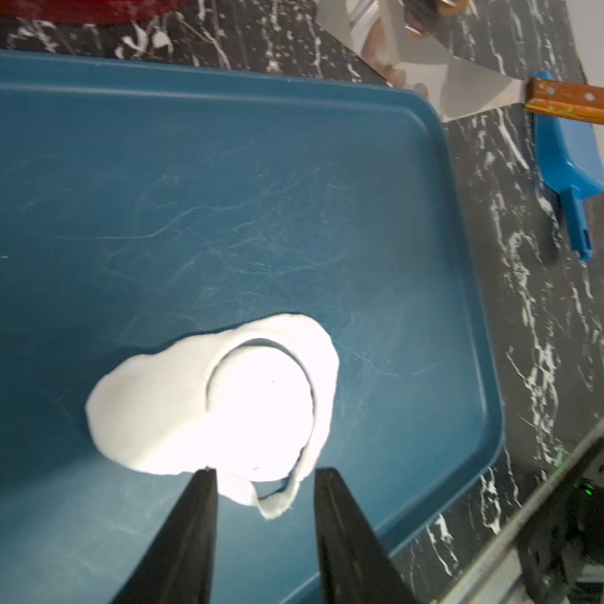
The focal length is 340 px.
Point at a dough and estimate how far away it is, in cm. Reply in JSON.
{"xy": [224, 403], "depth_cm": 16.4}
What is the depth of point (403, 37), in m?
0.27
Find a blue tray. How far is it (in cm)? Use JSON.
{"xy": [50, 212], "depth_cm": 14.0}
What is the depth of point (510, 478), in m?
0.28
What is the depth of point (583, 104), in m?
0.27
